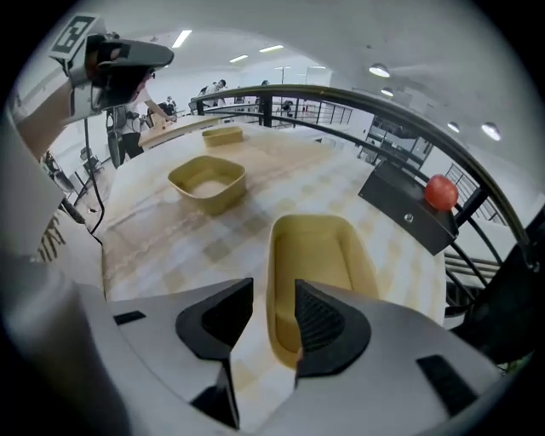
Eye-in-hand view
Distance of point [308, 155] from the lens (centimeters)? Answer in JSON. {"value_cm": 40.6}
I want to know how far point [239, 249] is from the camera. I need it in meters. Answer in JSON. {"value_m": 0.175}
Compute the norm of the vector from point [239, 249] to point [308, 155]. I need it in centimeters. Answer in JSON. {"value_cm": 38.1}
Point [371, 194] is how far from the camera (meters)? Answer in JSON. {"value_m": 0.248}
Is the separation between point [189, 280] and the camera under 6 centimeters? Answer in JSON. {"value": false}
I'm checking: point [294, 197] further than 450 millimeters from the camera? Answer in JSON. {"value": false}
